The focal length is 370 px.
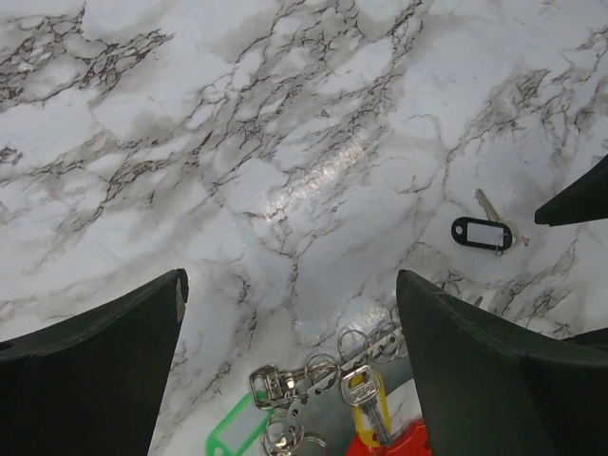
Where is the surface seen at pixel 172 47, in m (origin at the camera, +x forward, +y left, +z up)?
(0.253, 0.092, 0.127)

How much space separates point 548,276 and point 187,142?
0.941 ft

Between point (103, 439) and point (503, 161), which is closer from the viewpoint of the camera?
point (103, 439)

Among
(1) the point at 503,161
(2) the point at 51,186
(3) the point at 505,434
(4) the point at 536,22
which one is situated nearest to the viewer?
(3) the point at 505,434

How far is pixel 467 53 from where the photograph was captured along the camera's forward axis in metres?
0.302

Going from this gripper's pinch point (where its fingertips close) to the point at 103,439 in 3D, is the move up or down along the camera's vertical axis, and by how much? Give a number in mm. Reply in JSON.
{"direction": "down", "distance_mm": 31}

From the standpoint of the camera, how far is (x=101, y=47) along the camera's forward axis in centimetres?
24.3

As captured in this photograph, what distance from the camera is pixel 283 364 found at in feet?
0.782

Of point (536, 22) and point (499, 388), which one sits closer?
point (499, 388)

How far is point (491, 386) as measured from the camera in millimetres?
75

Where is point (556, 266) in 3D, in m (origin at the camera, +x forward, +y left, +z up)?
(0.290, -0.197, -0.027)

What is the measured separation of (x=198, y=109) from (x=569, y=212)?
9.35 inches

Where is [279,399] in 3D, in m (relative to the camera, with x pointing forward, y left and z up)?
(0.232, 0.017, -0.104)

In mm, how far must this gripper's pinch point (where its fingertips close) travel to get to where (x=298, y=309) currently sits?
101

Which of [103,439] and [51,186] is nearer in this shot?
[103,439]

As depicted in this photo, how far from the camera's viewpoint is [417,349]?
0.406 feet

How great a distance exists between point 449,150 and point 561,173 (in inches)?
4.08

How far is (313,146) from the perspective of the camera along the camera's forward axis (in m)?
0.263

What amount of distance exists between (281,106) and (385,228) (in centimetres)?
11.3

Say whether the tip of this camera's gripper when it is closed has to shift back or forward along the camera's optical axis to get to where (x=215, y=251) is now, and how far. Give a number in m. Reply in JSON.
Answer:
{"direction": "forward", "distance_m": 0.090}

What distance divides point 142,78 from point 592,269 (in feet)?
1.208

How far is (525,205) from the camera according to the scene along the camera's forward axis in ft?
0.960

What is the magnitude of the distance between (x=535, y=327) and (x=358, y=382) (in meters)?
0.148

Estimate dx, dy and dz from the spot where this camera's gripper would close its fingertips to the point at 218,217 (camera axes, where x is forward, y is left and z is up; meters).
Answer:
(0.094, 0.051, 0.029)

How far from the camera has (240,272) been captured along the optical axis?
9.49 inches

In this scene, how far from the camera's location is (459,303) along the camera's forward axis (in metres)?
0.107

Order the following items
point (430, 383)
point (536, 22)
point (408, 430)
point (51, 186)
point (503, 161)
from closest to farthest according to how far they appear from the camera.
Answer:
point (430, 383) → point (51, 186) → point (408, 430) → point (503, 161) → point (536, 22)
